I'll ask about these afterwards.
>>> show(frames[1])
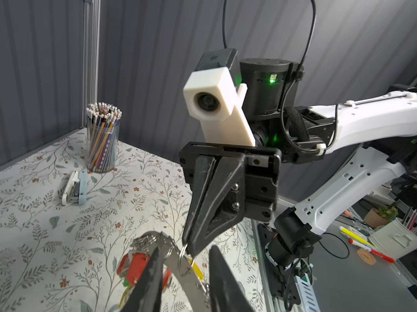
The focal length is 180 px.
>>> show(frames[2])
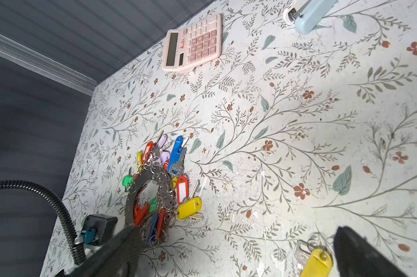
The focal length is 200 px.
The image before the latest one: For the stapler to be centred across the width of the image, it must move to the right.
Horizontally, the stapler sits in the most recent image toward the right.
